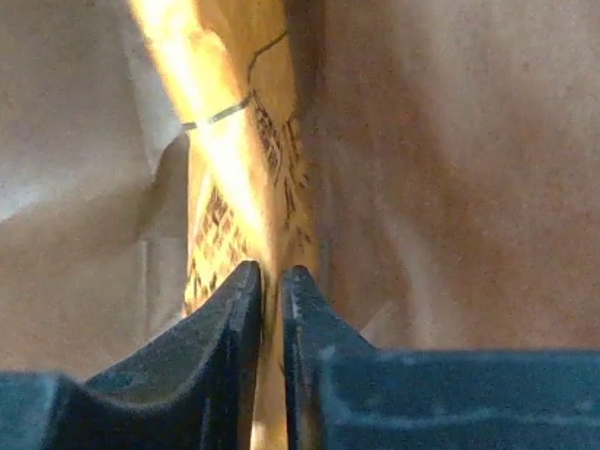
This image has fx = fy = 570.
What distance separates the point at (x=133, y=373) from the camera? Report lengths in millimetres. ~76 millimeters
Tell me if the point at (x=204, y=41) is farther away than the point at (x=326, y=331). yes
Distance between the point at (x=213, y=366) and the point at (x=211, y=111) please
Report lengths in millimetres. ~59 millimeters
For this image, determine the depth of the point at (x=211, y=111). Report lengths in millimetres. ~121 millimeters
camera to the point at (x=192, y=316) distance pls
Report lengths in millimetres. ~102 millimeters
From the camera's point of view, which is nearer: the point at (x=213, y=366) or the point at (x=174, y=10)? the point at (x=213, y=366)
